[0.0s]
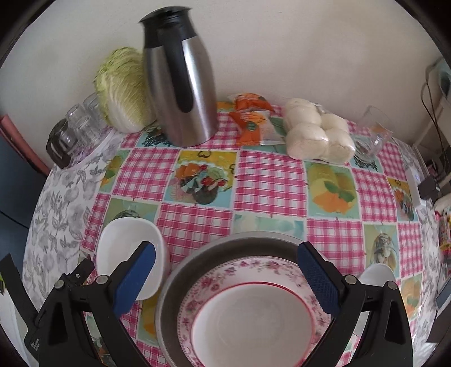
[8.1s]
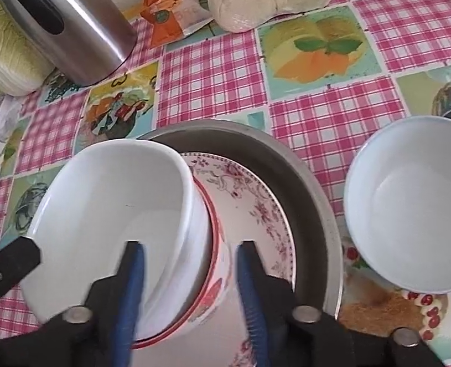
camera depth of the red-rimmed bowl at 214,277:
6.4 in.
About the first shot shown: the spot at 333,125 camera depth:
10.4 in.
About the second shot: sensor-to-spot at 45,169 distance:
15.7 in.
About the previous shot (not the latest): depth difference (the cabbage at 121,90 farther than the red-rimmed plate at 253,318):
2.7 in.
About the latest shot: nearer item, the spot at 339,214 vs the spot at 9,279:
The spot at 9,279.
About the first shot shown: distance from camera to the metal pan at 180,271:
7.2 in.
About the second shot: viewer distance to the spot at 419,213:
8.0 in.
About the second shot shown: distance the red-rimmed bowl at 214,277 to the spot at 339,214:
5.0 in.
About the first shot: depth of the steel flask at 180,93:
7.5 in.
